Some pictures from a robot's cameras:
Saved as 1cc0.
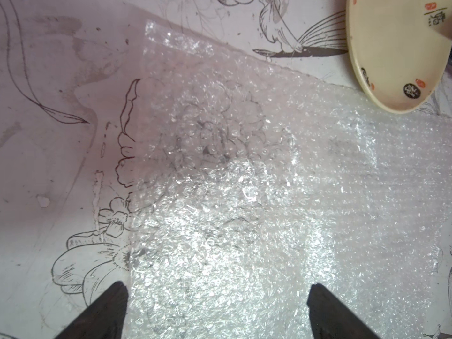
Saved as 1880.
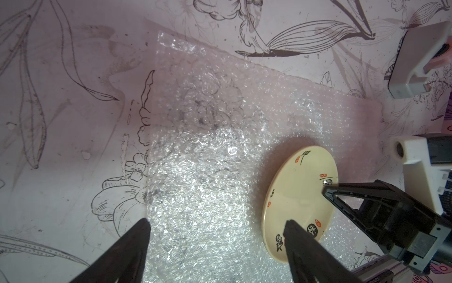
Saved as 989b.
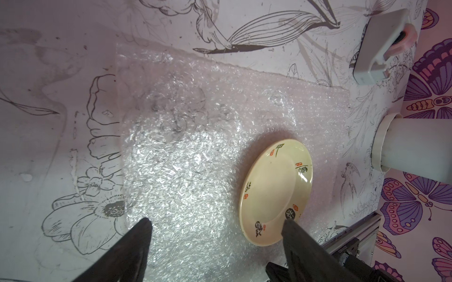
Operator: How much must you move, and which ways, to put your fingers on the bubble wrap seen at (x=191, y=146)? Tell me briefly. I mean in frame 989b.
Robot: Looks like 3.1 centimetres left, 0.4 centimetres up and 8.5 centimetres forward.
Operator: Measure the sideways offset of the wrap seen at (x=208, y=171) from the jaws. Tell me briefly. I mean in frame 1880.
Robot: Looks like 1.3 centimetres left.
